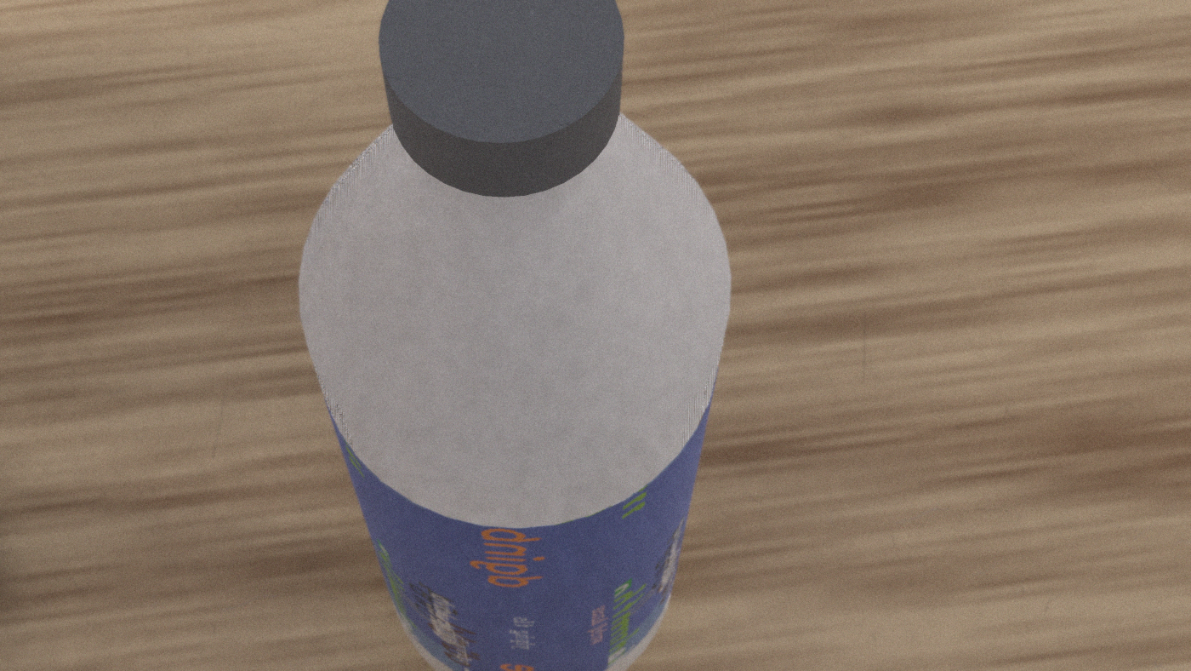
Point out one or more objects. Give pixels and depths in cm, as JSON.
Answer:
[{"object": "bottle", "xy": [517, 337], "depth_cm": 23.3}]

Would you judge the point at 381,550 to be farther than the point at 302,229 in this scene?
No

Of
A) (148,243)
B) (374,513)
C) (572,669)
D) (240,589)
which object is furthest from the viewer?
(148,243)

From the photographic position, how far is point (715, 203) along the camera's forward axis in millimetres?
443

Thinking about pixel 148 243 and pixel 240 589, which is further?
pixel 148 243

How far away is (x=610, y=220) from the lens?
0.229 meters

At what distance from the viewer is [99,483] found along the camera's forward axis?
408 mm

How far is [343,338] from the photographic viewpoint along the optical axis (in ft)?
0.818

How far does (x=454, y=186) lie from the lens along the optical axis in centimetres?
21.2

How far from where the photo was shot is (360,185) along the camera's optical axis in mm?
244

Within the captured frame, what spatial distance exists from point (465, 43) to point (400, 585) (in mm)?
160

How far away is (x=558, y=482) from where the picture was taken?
0.830 ft

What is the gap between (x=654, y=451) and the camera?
262 mm

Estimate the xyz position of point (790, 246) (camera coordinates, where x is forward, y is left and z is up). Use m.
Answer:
(0.438, -0.051, 0.023)

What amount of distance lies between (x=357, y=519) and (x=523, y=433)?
0.557 feet

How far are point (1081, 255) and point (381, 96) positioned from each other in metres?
0.190

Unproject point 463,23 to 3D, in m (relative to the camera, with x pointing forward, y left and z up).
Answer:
(0.207, 0.016, 0.038)
